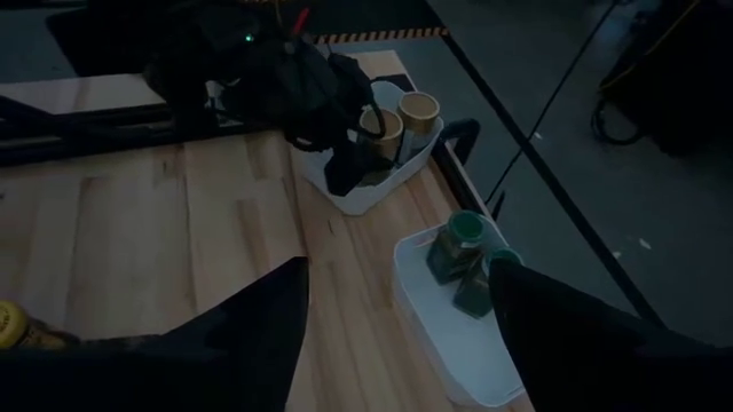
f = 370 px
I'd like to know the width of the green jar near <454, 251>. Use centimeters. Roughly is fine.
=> Approximately 5 cm.
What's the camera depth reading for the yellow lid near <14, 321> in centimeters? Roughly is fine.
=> Approximately 32 cm.
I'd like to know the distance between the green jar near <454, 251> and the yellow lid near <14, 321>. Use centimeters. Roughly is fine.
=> Approximately 42 cm.
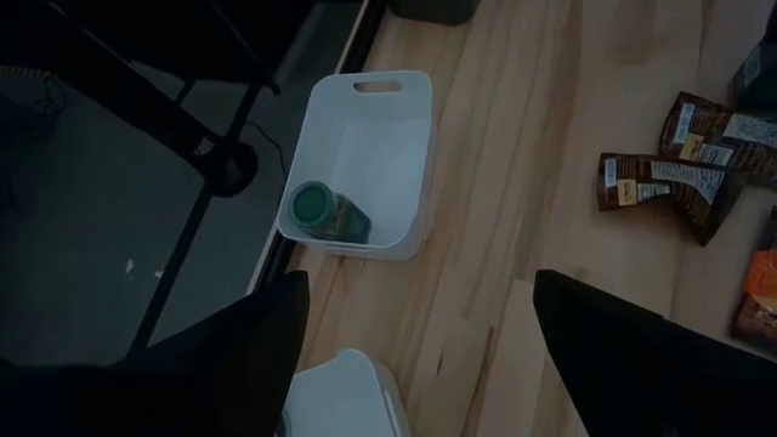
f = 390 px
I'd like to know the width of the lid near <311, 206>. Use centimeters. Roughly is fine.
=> Approximately 4 cm.
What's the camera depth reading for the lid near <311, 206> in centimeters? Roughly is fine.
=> Approximately 35 cm.
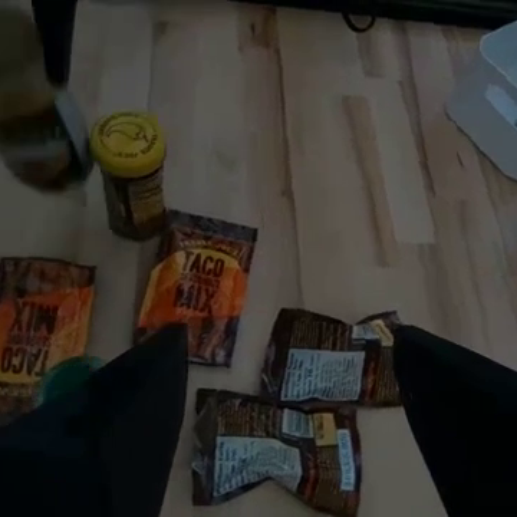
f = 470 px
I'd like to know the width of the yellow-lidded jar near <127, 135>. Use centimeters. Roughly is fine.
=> Approximately 4 cm.
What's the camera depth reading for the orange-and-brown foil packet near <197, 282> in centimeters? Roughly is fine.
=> Approximately 37 cm.
